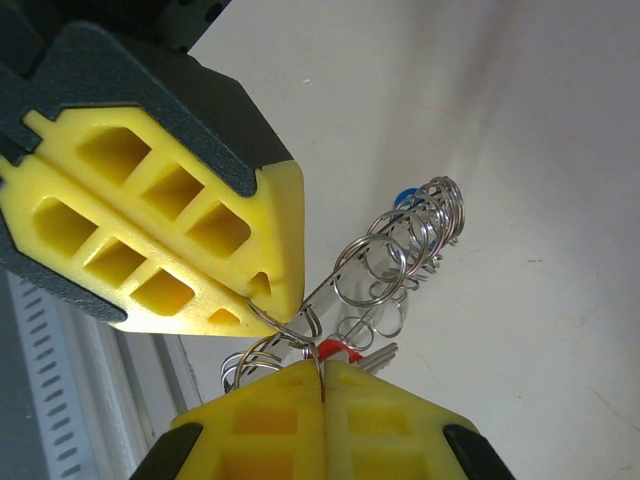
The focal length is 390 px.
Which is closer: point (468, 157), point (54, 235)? point (54, 235)
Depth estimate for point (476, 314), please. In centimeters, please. 22.9 centimetres
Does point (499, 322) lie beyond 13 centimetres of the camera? yes
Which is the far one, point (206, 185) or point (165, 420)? point (165, 420)
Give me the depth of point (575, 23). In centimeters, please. 24.8 centimetres
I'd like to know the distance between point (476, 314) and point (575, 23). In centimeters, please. 19.6 centimetres
